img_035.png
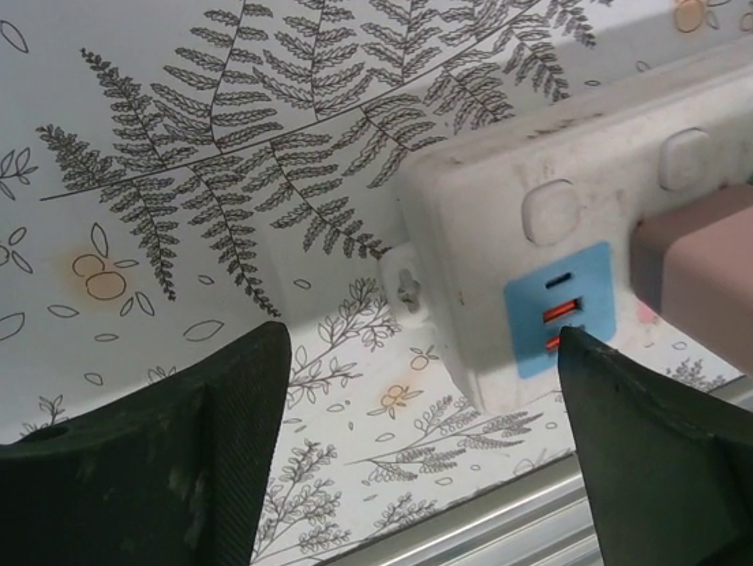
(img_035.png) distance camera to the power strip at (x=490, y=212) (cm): 12.8
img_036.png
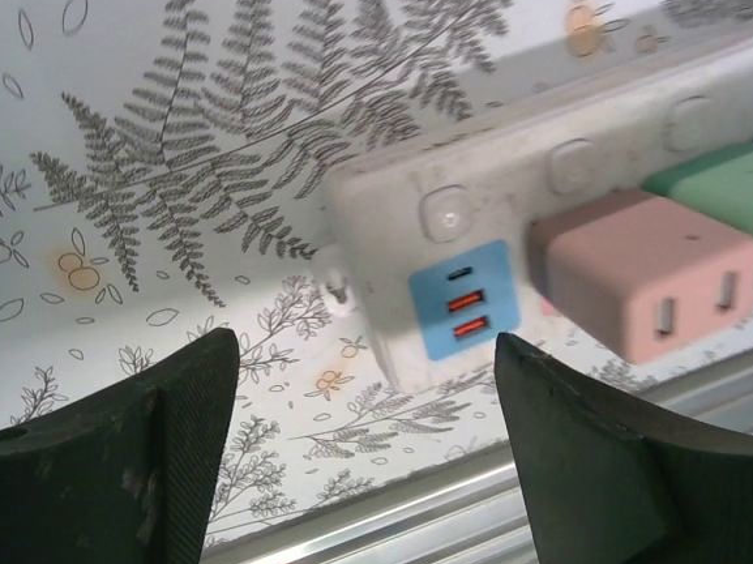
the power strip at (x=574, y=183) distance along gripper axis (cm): 4.1
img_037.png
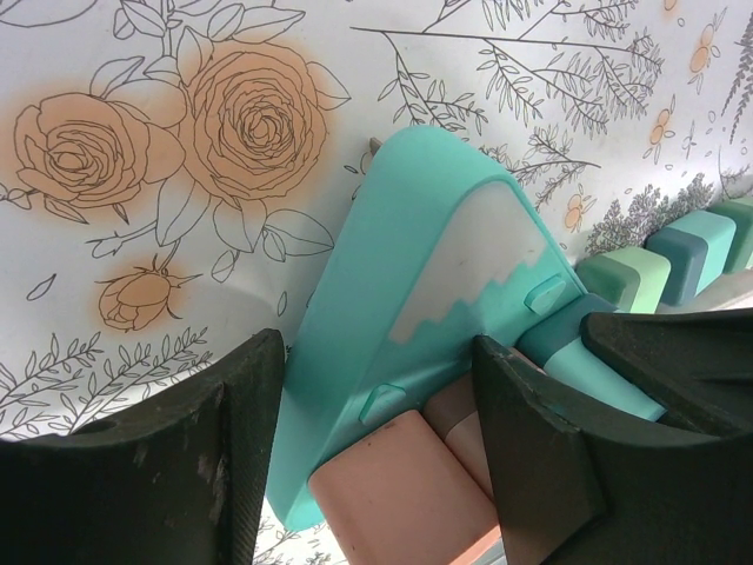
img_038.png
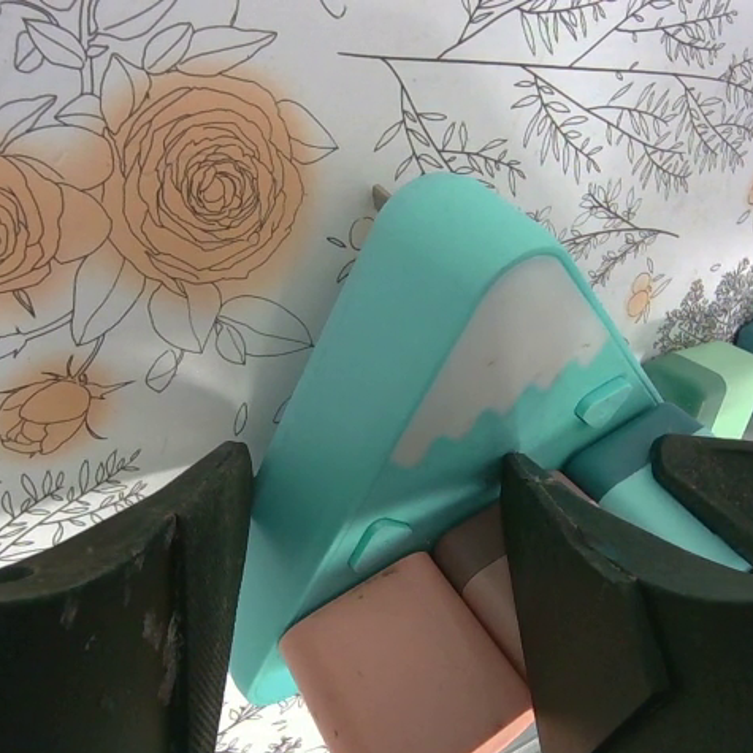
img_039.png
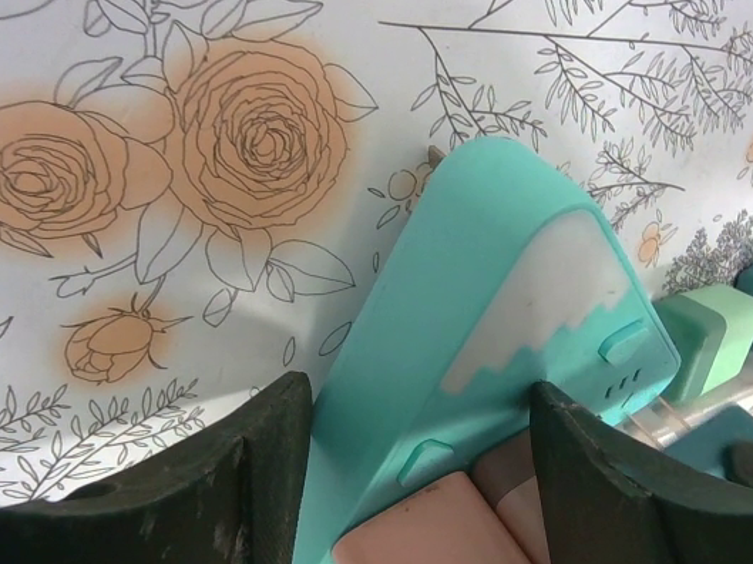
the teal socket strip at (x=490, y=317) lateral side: right
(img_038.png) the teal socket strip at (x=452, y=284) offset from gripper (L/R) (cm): right 1.3
